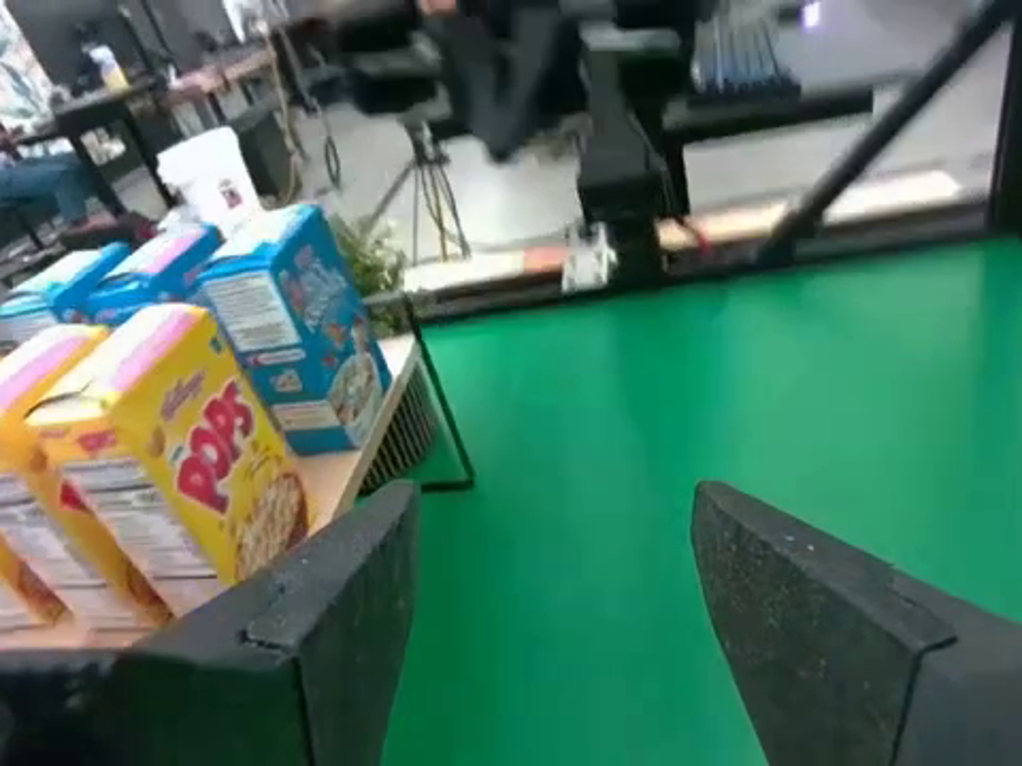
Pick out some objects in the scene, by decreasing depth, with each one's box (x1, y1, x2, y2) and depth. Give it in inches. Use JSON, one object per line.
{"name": "black desk", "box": [19, 81, 177, 215], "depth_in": 150.8}
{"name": "black wire basket", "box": [360, 374, 436, 494], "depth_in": 23.2}
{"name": "green potted plant", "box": [330, 213, 436, 494], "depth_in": 21.0}
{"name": "blue cereal box", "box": [87, 223, 221, 326], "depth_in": 14.0}
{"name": "blue cereal box", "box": [200, 204, 390, 455], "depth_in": 12.9}
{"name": "yellow cereal box", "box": [28, 304, 307, 615], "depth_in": 10.2}

